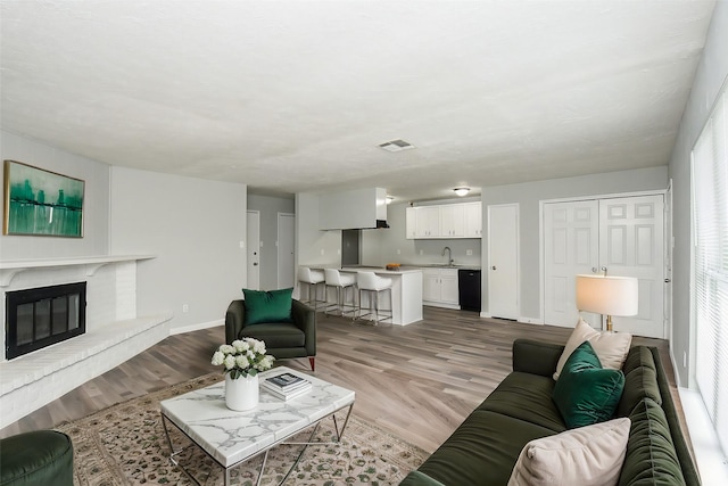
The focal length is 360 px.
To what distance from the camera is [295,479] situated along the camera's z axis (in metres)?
2.00

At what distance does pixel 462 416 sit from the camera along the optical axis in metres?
2.73

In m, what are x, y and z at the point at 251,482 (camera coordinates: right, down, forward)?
(-0.63, 1.34, 1.99)

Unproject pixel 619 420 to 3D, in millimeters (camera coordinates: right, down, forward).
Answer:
(809, 562, 1127)

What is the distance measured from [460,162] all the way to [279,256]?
4892 mm

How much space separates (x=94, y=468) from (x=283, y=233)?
20.4ft

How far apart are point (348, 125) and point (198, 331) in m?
4.01

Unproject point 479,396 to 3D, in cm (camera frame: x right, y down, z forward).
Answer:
(100, 133, 307)

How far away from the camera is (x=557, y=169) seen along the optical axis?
16.0 ft

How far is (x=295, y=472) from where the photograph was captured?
2059mm

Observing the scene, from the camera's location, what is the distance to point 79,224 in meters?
4.11

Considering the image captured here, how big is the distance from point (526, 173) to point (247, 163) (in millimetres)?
3877

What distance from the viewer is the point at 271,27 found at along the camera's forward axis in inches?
68.1

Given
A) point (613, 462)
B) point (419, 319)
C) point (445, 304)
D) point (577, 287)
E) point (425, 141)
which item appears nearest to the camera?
point (613, 462)

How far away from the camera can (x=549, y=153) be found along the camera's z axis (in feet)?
13.2

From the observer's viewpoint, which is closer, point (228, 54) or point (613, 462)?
point (613, 462)

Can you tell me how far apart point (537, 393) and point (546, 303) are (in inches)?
160

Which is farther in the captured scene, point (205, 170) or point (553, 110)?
point (205, 170)

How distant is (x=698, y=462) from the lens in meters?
1.55

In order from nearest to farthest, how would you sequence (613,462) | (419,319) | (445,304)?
(613,462), (419,319), (445,304)

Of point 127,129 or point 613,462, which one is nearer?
point 613,462

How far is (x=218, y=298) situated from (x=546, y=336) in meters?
5.00

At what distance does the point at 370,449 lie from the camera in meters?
2.28
